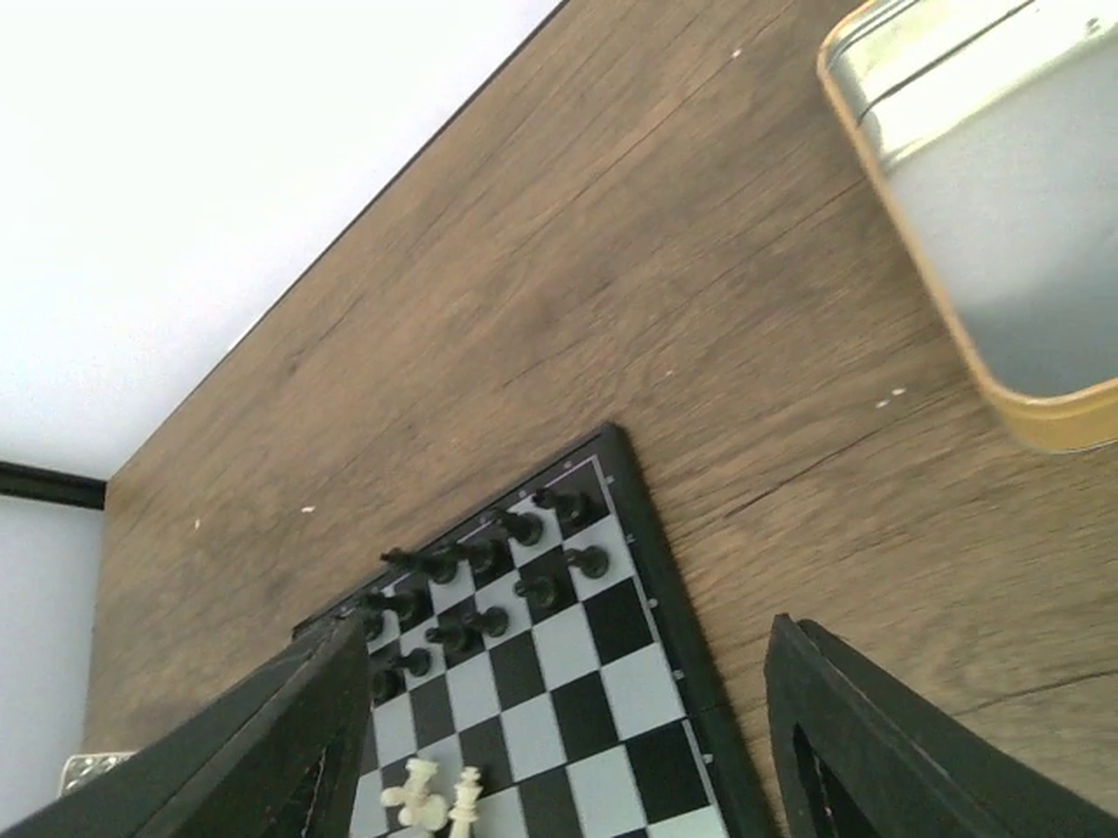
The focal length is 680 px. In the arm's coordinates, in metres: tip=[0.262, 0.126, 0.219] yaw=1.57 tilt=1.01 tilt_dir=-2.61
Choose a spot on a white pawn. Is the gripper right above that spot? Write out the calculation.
White pawn: pixel (463, 812)
Spot straight below the gripper: (928, 683)
Offset right in the image ≈ -0.203 m
Offset up in the image ≈ -0.056 m
Image right, in the arm's axes = (cos(yaw), sin(yaw)) = (cos(1.57), sin(1.57)) = (0.001, 1.000)
Image up, in the arm's axes = (-sin(yaw), cos(yaw)) = (-1.000, 0.001)
Move = offset right × image right + offset up × image up = -0.203 × (0.001, 1.000) + (-0.056) × (-1.000, 0.001) = (0.056, -0.203) m
Target = tip + move = (0.262, 0.126) + (0.056, -0.203) = (0.318, -0.077) m
Length of the move = √(0.056² + (-0.203)²) = 0.211 m
Lined up (within 0.02 m)? 0.211 ≥ 0.02, so no
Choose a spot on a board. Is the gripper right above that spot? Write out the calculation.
Board: pixel (591, 716)
Spot straight below the gripper: (928, 683)
Offset right in the image ≈ -0.136 m
Offset up in the image ≈ -0.013 m
Image right, in the arm's axes = (cos(yaw), sin(yaw)) = (cos(1.57), sin(1.57)) = (0.001, 1.000)
Image up, in the arm's axes = (-sin(yaw), cos(yaw)) = (-1.000, 0.001)
Move = offset right × image right + offset up × image up = -0.136 × (0.001, 1.000) + (-0.013) × (-1.000, 0.001) = (0.013, -0.136) m
Target = tip + move = (0.262, 0.126) + (0.013, -0.136) = (0.275, -0.010) m
Length of the move = √(0.013² + (-0.136)²) = 0.137 m
Lined up (within 0.02 m)? 0.137 ≥ 0.02, so no
